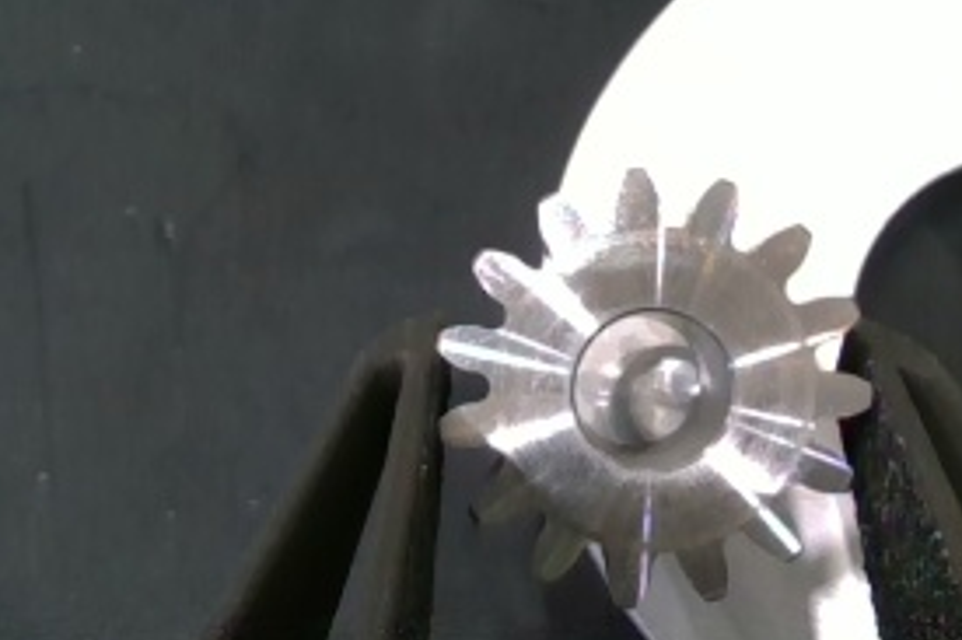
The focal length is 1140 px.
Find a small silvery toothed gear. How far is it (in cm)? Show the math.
Pixel: (659, 410)
Edges: (556, 198), (731, 533)
Apparent size = √((731 - 556)² + (533 - 198)²) = 378 px
Real size ≈ 3.6 cm
Distance = focal length × real size / apparent size = 1140 × 3.6 / 378 = 10.9 cm
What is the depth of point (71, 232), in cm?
17.0
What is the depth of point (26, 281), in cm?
16.9
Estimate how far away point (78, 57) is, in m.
0.17
